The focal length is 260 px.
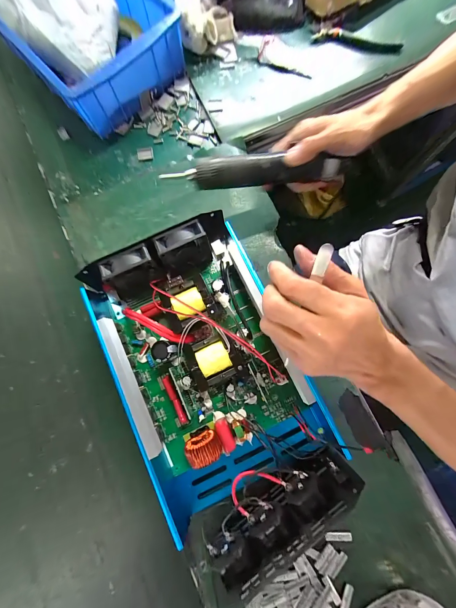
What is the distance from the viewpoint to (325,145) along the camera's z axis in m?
0.288

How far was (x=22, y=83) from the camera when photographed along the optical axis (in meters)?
0.422

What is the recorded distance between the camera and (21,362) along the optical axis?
367mm

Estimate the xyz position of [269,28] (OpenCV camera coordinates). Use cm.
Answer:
(7.0, -45.9, 42.6)

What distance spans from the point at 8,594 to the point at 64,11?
1.483m

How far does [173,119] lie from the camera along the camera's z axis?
1.375ft

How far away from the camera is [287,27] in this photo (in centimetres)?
42.2

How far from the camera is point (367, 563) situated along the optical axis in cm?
30.0

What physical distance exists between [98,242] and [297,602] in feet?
1.713

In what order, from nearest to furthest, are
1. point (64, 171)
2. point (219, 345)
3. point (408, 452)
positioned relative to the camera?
point (219, 345), point (408, 452), point (64, 171)

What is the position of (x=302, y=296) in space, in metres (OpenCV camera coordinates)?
(0.055, -0.006, 0.189)

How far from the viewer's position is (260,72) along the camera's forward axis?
0.414 metres

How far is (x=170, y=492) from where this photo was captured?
0.293 meters

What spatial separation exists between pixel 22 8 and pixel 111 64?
14.1 centimetres

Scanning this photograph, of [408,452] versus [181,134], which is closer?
[408,452]

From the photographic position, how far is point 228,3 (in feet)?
1.434

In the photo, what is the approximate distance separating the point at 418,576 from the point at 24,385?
0.551 meters

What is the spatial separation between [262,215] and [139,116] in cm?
26.8

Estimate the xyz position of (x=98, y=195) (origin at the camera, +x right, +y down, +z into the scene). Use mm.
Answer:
(-203, -170, 399)

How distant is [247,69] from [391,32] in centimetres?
23.0

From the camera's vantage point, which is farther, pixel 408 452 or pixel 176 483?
pixel 408 452

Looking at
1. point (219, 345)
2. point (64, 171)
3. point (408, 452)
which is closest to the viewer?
point (219, 345)

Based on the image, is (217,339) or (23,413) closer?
(217,339)
